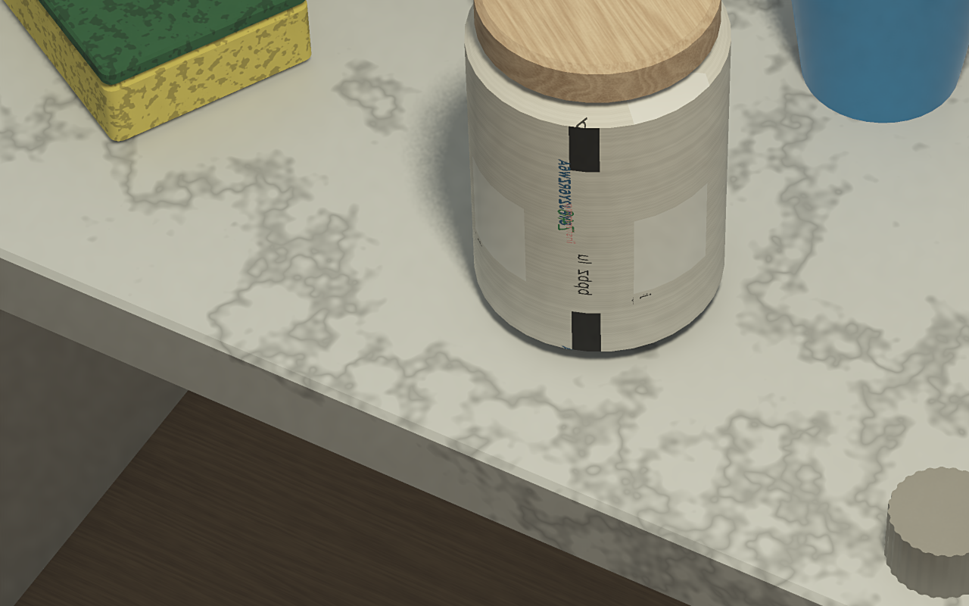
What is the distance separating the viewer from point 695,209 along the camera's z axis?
3.540 feet

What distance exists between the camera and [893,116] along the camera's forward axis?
1.174 metres

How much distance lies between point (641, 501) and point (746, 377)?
5.7 centimetres

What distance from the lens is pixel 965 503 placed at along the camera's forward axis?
3.438 ft

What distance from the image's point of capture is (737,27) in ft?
3.961

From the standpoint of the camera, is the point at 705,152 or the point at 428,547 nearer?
the point at 705,152

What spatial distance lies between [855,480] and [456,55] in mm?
215

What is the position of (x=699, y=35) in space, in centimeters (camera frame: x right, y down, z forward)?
(6.0, -7.4, 103.5)

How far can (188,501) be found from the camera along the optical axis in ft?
6.323

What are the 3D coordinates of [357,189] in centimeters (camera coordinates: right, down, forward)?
(-4.0, -3.5, 116.3)

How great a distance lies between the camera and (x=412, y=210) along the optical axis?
1.157m

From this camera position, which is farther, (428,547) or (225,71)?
(428,547)

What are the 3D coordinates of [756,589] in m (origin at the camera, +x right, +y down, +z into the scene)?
(0.078, 0.082, 1.063)

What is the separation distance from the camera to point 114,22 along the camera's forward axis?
1171mm

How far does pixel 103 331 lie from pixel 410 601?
2.456ft

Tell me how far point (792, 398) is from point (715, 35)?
120 mm

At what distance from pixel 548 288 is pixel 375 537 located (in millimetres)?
829

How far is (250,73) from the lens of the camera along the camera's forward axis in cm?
119.0

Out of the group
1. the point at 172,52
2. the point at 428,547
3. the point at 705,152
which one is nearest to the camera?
the point at 705,152

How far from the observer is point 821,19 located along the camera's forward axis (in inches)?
45.15

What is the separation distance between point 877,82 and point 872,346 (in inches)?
3.70

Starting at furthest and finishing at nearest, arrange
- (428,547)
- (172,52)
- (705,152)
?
(428,547), (172,52), (705,152)
